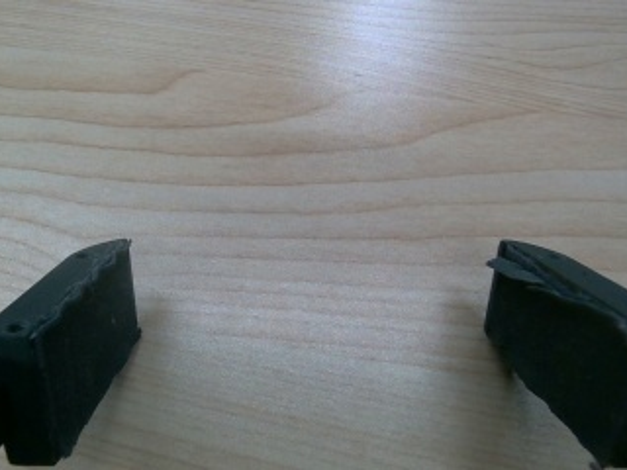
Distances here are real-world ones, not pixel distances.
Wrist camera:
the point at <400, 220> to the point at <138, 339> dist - 7.6 cm
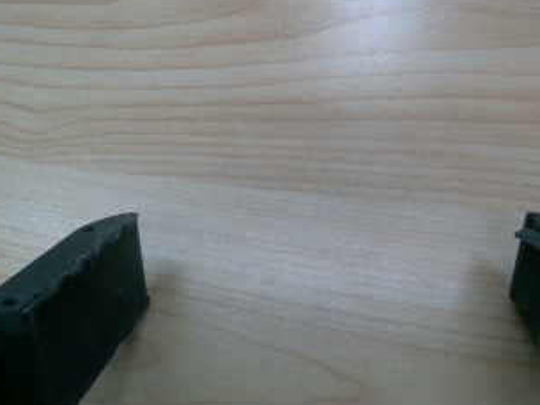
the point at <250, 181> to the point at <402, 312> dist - 5.6 cm
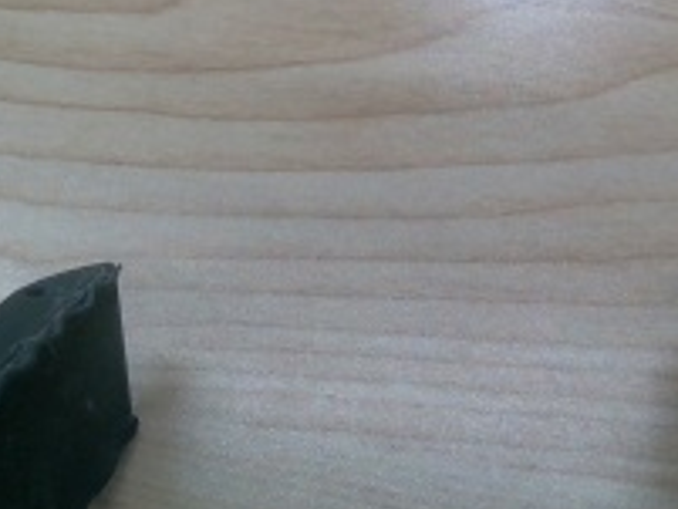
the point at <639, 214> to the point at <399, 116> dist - 4.4 cm
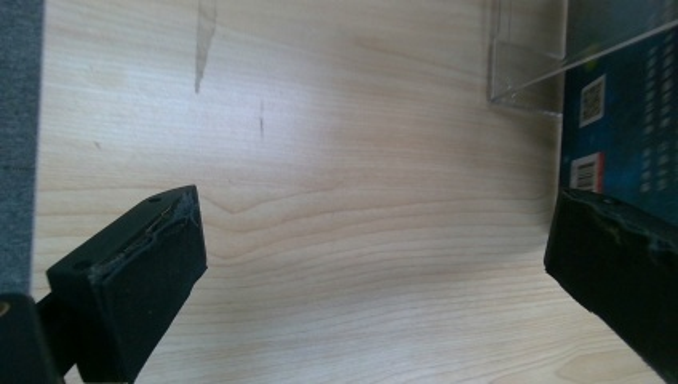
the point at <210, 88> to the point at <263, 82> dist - 2.9 cm
